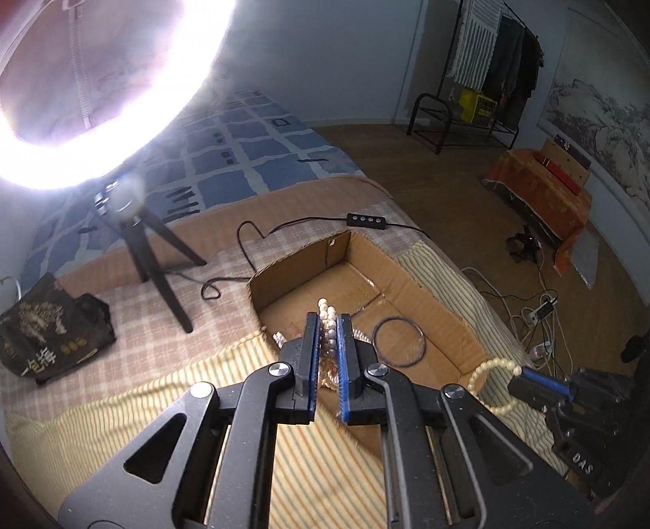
[request] Point (x=459, y=344) is how far from the camera? (in millimetres) A rough figure will do. Reply in plain English.
[reply] Estimated at 264 millimeters.
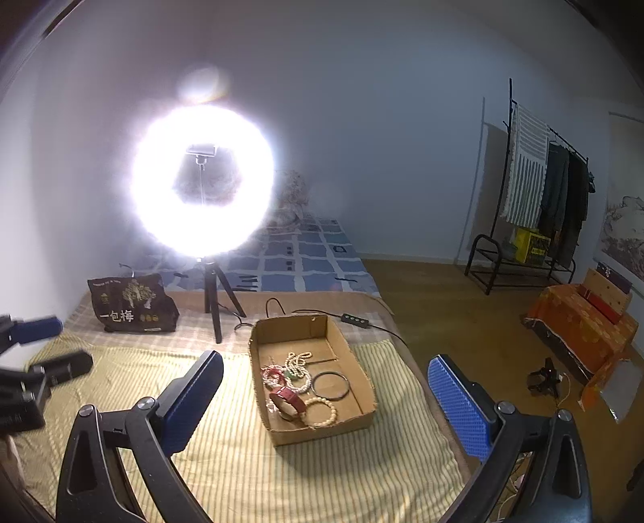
[request] Point (x=219, y=305) is how far from the camera? (in millimetres) A rough figure will do. Reply in plain English.
[reply] Estimated at 634 millimeters.
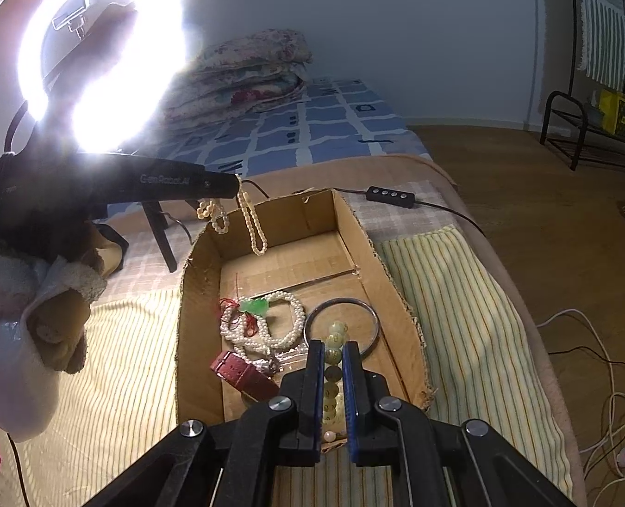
[request] Point (x=533, y=254) is how far from the camera? (in millimetres) A rough figure will do. Reply in plain English.
[reply] Estimated at 682 millimeters.
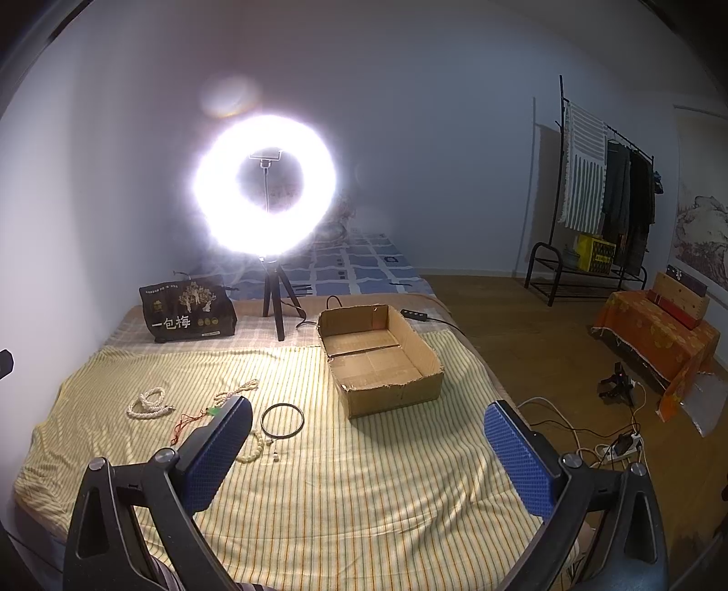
[request] Point (x=287, y=267) is how far from the camera? (in millimetres) A rough figure will do. Reply in plain English.
[reply] Estimated at 1112 millimeters.
